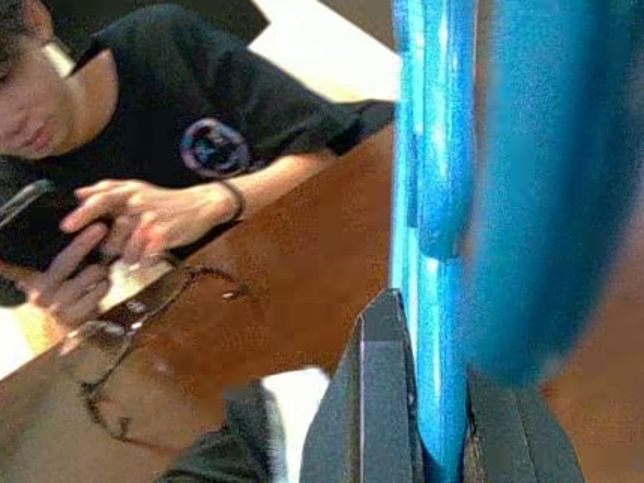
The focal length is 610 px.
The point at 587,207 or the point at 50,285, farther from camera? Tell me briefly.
The point at 50,285 lies farther out.

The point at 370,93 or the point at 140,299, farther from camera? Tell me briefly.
The point at 370,93 lies farther out.

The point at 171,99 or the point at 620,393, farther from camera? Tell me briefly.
The point at 171,99 lies farther out.

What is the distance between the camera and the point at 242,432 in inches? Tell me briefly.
It's about 10.7 inches away.

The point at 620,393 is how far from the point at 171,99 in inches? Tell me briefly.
Around 28.0 inches.

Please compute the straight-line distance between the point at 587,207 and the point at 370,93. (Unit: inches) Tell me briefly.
Approximately 35.3 inches.

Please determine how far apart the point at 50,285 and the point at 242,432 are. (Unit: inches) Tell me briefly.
Approximately 12.4 inches.

